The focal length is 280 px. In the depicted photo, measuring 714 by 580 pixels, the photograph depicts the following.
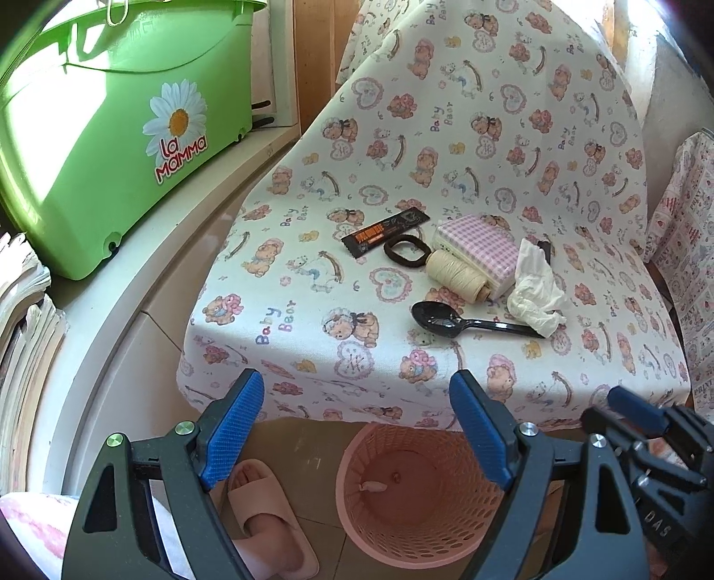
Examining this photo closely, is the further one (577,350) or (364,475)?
(364,475)

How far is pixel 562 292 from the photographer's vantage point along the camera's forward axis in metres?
0.17

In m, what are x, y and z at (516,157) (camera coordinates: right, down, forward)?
(0.190, -0.166, 0.252)

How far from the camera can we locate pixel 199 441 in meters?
0.06

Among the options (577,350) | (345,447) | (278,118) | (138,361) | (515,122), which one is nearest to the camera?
(577,350)

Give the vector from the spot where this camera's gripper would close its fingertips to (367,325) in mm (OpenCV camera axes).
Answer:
(9, -16, 54)

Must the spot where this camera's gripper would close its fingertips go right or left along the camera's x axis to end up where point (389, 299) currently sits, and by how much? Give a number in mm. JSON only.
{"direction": "right", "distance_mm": 25}

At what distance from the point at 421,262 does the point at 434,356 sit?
0.273 feet

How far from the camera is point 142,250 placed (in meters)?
0.21

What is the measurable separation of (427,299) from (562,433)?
0.64 meters

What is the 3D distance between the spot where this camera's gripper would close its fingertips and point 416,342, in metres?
0.06

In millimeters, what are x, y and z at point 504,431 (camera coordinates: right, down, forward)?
(47, 42, 70)

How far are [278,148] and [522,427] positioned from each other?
474 mm

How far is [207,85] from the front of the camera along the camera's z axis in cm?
23.3

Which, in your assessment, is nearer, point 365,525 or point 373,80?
point 373,80

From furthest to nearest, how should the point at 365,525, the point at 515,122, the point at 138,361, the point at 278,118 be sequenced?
the point at 278,118 → the point at 365,525 → the point at 515,122 → the point at 138,361

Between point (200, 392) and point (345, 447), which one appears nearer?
point (200, 392)

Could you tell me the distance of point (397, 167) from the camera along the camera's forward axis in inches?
11.31

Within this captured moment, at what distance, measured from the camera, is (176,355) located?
258 millimetres

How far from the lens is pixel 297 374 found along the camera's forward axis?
7.37 inches

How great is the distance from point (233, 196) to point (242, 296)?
0.635 feet

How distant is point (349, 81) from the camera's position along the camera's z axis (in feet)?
0.69

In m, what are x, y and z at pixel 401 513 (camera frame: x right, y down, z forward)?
(0.090, 0.414, 0.401)

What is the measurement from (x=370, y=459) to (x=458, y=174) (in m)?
0.50

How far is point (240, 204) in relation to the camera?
33.5 centimetres

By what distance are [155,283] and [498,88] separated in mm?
416

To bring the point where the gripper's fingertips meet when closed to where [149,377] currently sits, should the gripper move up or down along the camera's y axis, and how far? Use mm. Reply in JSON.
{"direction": "down", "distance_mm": 47}
